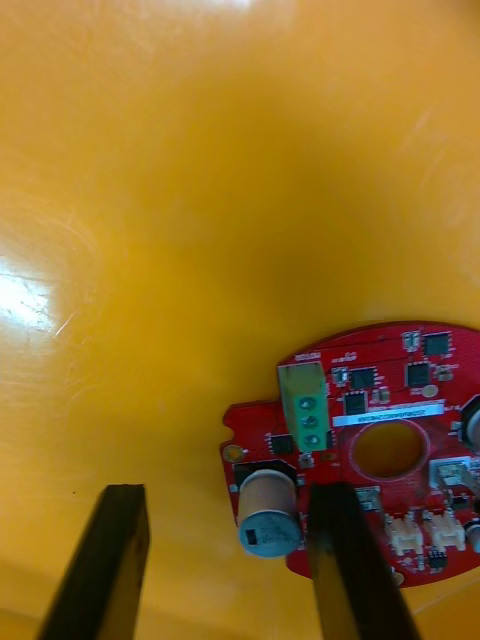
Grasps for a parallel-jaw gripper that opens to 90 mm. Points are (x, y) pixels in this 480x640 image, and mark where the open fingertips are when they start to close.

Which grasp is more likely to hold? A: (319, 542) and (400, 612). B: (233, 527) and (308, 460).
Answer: B

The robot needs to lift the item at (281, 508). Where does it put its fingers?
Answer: [[224, 449], [320, 529]]

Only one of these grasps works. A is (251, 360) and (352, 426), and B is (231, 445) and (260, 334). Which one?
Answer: A

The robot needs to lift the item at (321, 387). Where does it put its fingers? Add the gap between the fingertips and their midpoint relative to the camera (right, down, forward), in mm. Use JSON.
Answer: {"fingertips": [[242, 402], [368, 387]], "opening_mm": 31, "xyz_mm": [18, 21, 97]}

